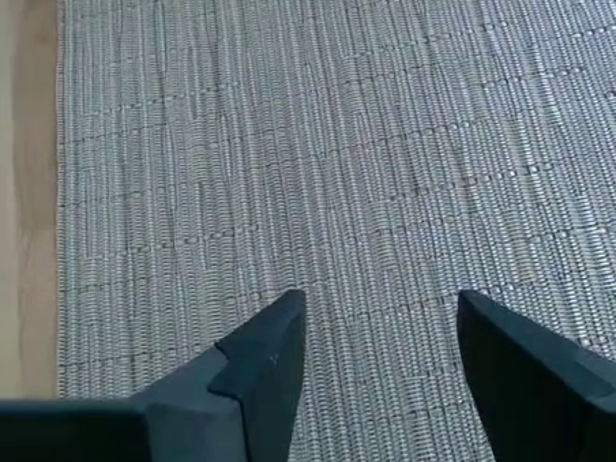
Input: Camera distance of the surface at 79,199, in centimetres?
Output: The depth is 16.3 centimetres.
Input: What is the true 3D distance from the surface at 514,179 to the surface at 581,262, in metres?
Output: Best guess: 0.032 metres.
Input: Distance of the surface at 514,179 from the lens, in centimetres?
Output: 13.5 centimetres or so.
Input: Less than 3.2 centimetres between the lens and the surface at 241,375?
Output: nope
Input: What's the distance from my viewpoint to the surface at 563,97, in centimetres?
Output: Around 13.9 centimetres.
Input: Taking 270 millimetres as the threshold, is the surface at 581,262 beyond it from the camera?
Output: nope
